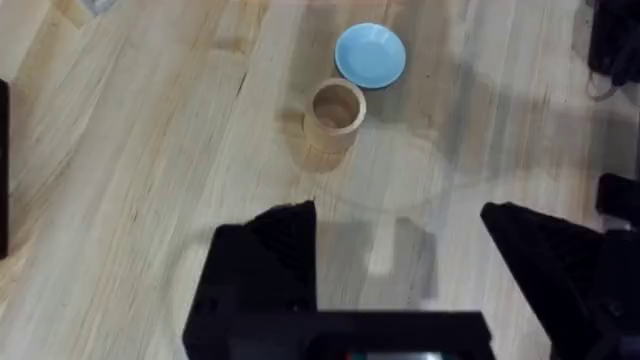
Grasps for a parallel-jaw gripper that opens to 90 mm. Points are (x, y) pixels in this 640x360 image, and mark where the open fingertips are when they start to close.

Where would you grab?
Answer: [[294, 109], [369, 130]]

